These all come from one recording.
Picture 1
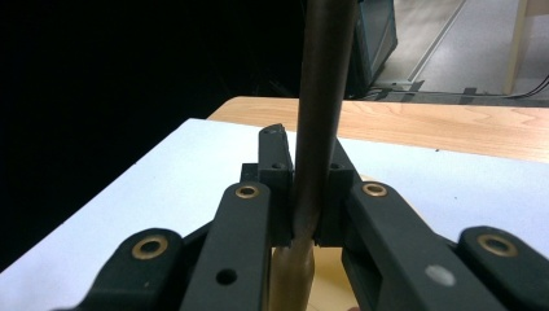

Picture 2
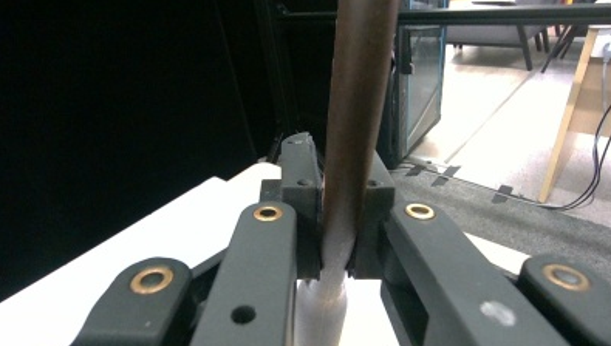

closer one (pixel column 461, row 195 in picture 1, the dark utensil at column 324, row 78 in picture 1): The dark utensil at column 324, row 78 in picture 1
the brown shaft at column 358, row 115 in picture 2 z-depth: 6.4 centimetres
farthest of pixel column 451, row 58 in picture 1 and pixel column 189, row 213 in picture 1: Pixel column 451, row 58 in picture 1
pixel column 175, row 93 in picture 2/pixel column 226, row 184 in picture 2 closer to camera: Pixel column 226, row 184 in picture 2
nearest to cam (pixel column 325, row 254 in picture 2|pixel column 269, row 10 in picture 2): Pixel column 325, row 254 in picture 2
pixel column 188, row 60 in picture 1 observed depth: 117.0 centimetres
